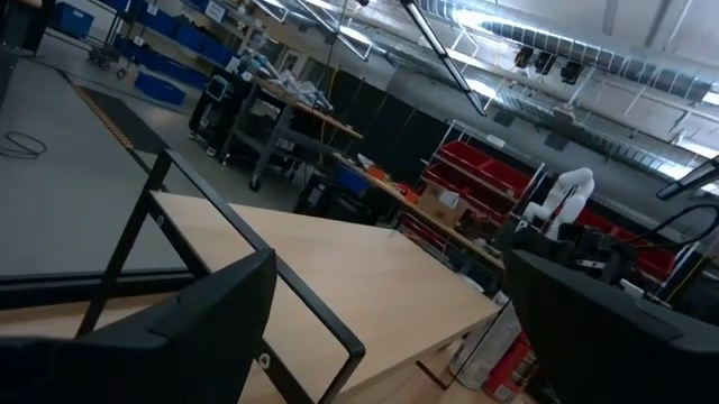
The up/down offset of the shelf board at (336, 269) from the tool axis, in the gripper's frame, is 4 inches down.
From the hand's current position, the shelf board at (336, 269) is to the left.
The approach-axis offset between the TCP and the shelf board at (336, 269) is 7 inches.
